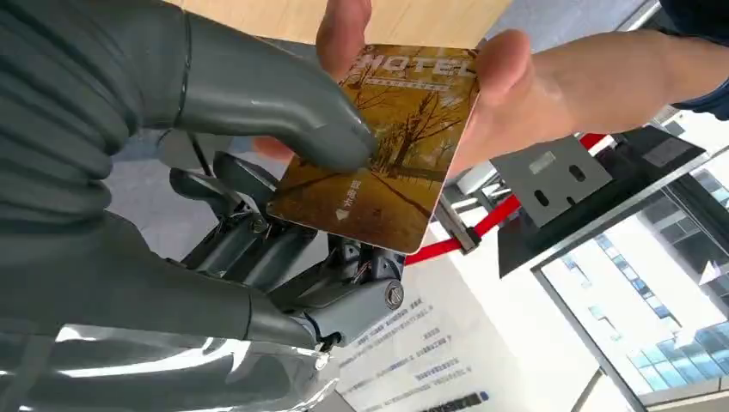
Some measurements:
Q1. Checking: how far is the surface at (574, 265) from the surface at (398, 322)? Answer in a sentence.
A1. The surface at (574, 265) and the surface at (398, 322) sit about 1.72 m from each other.

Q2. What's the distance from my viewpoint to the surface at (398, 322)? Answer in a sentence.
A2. The camera sees the surface at (398, 322) at a depth of 2.79 m.

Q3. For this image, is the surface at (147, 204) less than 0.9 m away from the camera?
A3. No

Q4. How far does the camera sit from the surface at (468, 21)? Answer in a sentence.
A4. Looking through the camera, the surface at (468, 21) is about 0.46 m away.

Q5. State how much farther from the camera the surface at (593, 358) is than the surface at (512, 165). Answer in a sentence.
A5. The depth of the surface at (593, 358) exceeds that of the surface at (512, 165) by 1.71 m.

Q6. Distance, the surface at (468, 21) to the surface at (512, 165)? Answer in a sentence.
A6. The real-world distance between the surface at (468, 21) and the surface at (512, 165) is approximately 0.56 m.

